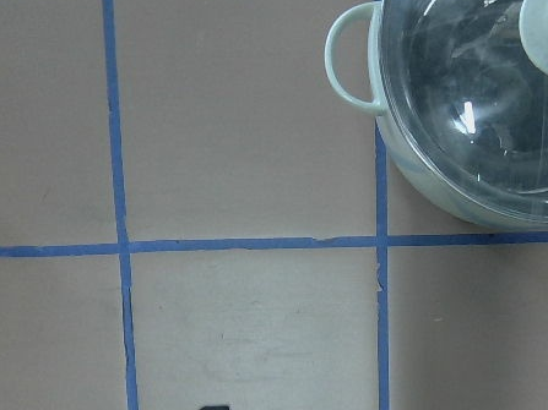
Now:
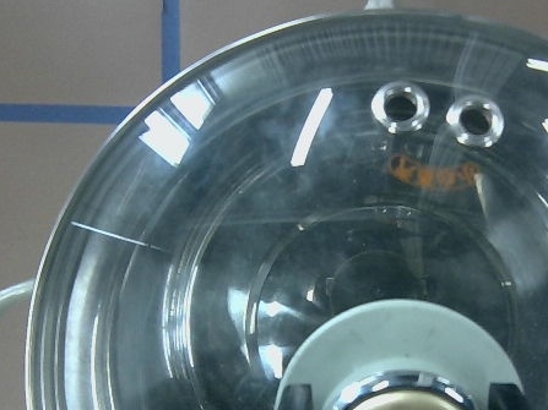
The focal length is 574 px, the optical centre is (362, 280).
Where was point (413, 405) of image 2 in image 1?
out of view
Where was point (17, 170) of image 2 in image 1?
[274, 9]
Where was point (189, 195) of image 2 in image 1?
out of view
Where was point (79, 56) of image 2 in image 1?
out of view
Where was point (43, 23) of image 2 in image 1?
out of view
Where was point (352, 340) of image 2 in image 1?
out of view
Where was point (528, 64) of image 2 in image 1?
out of view
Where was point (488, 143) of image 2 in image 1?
out of view
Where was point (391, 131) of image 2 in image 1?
out of view
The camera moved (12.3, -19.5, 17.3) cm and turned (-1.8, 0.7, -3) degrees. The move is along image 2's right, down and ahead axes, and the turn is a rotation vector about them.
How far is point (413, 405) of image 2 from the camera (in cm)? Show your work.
In image 1: out of view, so can't triangulate
Depth ~ 13.4 cm
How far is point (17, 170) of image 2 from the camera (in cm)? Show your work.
In image 1: (274, 9)
Lens distortion: small
With the camera's turn undone = (274, 9) rotated by (1.8, -0.7, 3) degrees = (280, -18)
Parallax in x = 280 - 17 = 263 px
Pixels from centre = 280 - 362 = -82 px
Depth = (focal length * move right - pixels from centre * move ahead) / parallax = (574 * 12.3 - (-82) * 17.3) / 263 = (7060.2 - (-1418.6)) / 263 = 8478.8 / 263 = 32.2 cm
